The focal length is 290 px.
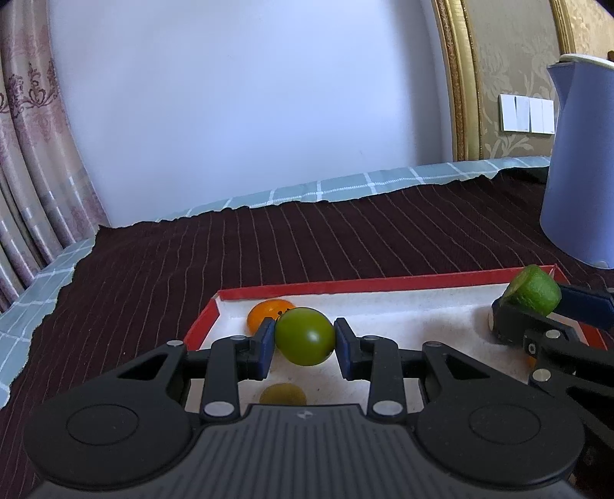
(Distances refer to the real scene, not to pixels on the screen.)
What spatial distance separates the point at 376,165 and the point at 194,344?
0.674m

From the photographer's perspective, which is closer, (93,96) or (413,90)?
(413,90)

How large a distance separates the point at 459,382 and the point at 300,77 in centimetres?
74.0

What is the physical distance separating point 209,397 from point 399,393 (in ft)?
0.161

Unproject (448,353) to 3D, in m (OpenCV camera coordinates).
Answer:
(0.048, 0.033, 0.084)

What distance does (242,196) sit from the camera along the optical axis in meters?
0.561

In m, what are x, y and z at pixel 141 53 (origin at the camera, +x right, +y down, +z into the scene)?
(-0.487, -0.603, 0.592)

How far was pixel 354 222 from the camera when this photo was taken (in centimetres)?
37.6

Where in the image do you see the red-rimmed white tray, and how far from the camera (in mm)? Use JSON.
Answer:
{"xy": [383, 286], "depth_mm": 224}

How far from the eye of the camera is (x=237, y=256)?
1.202 feet

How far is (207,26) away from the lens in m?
0.550

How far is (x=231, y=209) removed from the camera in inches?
19.23

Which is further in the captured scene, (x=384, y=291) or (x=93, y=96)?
(x=93, y=96)

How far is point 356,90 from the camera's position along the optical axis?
625 mm

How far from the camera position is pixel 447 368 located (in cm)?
7.5

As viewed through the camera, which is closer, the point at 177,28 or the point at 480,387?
the point at 480,387

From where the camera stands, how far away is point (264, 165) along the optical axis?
2.556 ft

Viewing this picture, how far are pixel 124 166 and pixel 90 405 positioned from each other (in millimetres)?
1018
